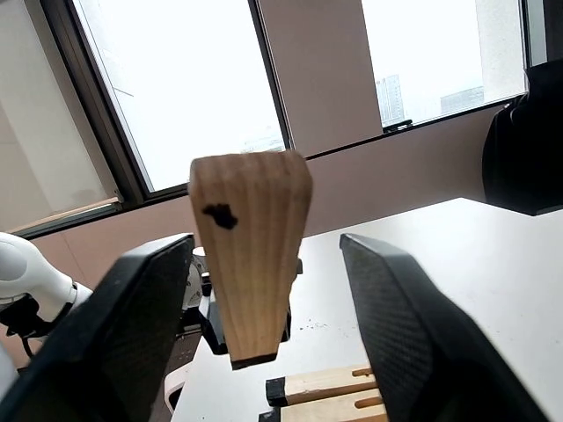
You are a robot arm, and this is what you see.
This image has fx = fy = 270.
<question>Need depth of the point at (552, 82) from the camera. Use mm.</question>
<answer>1067 millimeters or so.</answer>
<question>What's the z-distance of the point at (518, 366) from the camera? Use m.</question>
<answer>I'd say 0.304 meters.</answer>
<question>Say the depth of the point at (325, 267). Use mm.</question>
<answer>I'd estimate 670 millimeters.</answer>
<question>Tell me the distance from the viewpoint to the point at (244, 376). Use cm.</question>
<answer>That's 40.8 centimeters.</answer>
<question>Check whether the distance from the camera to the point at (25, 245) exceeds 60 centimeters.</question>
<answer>no</answer>
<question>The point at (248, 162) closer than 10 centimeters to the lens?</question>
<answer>yes</answer>
